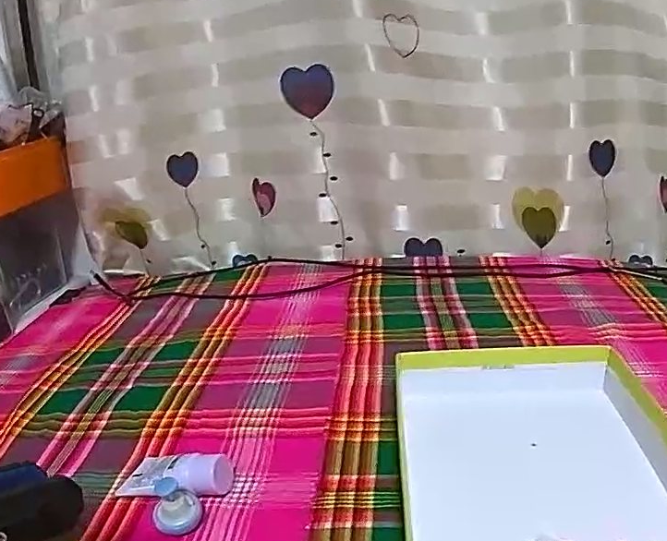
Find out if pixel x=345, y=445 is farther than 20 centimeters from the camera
yes
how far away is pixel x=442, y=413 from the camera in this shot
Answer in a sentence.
By my estimate, pixel x=442, y=413 is 34.6 centimeters from the camera.
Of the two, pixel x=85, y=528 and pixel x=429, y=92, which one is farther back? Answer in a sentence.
Of pixel x=85, y=528 and pixel x=429, y=92, the one with the larger depth is pixel x=429, y=92.
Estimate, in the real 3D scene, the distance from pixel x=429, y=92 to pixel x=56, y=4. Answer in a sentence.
Measured point to point, pixel x=429, y=92 and pixel x=56, y=4 are 48.8 centimeters apart.
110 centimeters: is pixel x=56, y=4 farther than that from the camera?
no
